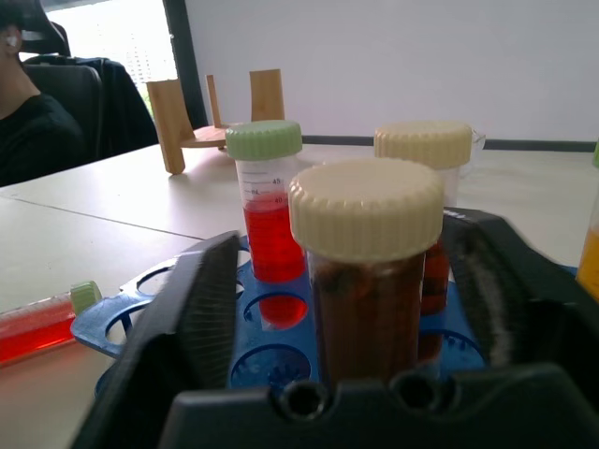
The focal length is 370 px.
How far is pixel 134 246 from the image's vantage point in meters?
0.340

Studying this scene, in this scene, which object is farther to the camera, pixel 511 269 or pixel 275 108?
pixel 275 108

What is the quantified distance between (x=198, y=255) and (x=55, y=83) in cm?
110.6

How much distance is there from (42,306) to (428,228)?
0.228 metres

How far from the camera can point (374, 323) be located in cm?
8.4

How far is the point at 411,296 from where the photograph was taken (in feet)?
0.276

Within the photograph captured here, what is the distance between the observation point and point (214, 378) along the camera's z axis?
71mm

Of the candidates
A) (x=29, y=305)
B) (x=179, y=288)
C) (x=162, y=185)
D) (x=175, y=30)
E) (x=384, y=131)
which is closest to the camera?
(x=179, y=288)

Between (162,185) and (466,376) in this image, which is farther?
(162,185)

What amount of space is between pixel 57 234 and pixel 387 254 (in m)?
0.406

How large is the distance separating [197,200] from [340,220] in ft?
1.277

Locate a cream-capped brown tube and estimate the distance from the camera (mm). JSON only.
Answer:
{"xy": [367, 271], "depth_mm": 78}

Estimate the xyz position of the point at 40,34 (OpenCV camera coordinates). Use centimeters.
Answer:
(-64.3, -48.1, 91.8)

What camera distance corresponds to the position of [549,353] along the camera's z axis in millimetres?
64

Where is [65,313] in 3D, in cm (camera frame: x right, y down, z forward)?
(-13.5, 5.2, 21.3)

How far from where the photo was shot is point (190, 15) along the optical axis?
0.852 metres

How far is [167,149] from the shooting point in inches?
21.59

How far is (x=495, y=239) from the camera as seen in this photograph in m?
0.075
